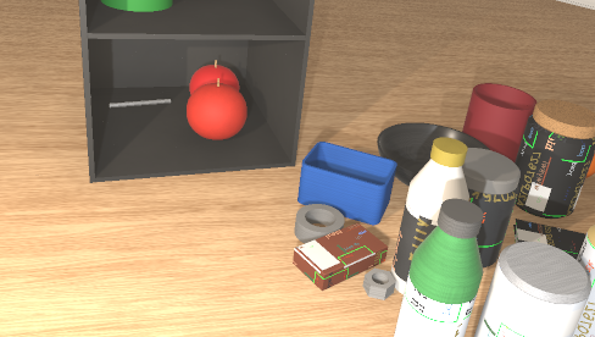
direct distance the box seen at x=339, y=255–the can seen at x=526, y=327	20.4 centimeters
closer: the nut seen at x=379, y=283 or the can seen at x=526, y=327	The can
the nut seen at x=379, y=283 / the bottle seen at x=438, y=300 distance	15.3 centimeters
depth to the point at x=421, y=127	79.9 centimeters
